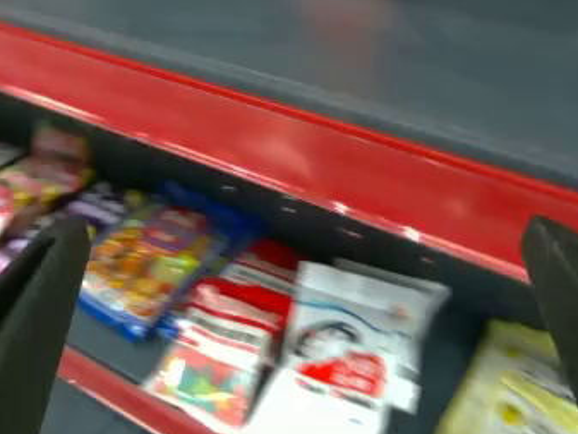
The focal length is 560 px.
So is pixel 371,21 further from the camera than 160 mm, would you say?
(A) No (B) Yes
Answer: (B) Yes
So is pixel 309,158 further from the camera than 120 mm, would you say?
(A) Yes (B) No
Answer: (A) Yes
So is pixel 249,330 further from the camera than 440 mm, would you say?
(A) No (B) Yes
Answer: (B) Yes
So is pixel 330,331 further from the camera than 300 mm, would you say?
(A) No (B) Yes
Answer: (B) Yes
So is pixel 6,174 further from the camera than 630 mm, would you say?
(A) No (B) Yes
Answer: (B) Yes
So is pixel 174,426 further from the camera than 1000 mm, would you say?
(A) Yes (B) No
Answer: (B) No
